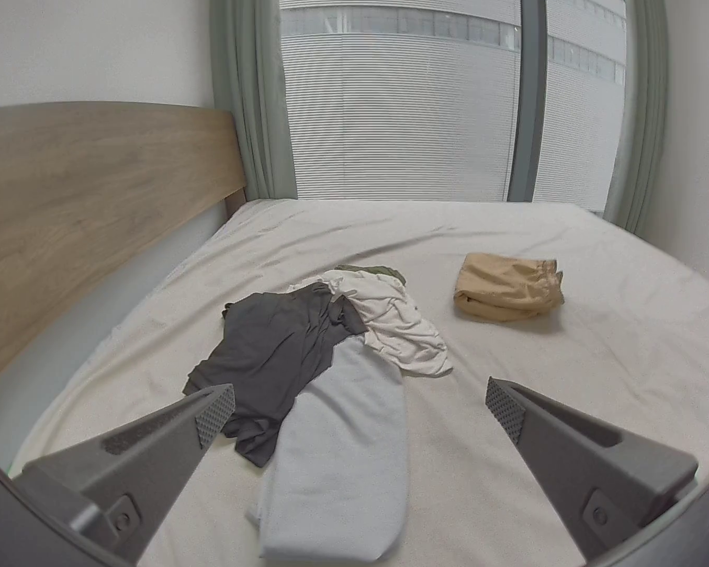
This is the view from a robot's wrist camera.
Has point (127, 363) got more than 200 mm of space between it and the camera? Yes
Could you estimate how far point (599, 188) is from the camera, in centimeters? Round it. It's roughly 135 cm from the lens.
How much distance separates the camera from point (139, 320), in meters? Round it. I'd say 0.48 m.
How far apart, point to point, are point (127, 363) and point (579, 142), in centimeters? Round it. Best guess: 220 cm.
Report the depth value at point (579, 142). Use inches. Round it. The depth is 48 in.
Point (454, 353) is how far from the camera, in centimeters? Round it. 47 cm.
